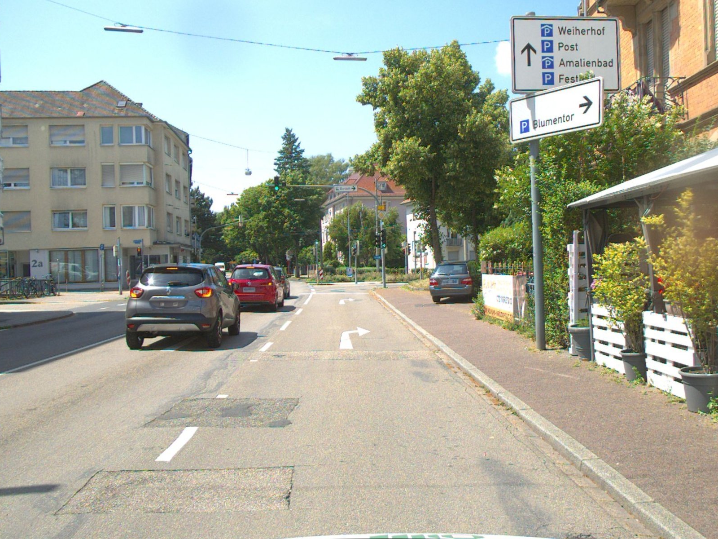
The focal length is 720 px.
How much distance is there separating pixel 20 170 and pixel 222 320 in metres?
45.8

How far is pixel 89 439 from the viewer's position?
22.0ft

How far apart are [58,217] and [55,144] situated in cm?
511

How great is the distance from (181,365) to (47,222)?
1843 inches

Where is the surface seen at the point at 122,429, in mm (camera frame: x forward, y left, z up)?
(7031, 2259, -1456)

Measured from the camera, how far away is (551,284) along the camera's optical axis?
12176mm

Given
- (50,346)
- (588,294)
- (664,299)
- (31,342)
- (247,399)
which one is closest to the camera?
(664,299)

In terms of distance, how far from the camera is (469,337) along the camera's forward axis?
1505cm

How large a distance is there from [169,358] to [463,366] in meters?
5.12

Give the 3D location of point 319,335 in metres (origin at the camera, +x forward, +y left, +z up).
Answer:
(16.67, 0.89, -1.44)

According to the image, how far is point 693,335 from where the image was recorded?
275 inches

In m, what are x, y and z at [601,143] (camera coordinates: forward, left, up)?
(12.26, -4.17, 2.06)

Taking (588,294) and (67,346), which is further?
(67,346)

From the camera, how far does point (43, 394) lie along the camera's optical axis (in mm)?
9176

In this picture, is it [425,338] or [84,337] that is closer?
[425,338]

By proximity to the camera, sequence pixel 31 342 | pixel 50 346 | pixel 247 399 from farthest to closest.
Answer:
pixel 31 342 → pixel 50 346 → pixel 247 399

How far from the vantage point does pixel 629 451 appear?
19.1ft

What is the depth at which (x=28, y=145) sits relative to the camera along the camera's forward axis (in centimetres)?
5437

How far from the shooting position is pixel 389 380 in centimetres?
993

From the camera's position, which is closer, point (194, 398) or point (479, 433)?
point (479, 433)

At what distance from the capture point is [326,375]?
34.1 ft

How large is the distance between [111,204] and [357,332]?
4165 cm

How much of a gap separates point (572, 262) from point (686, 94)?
20.7ft
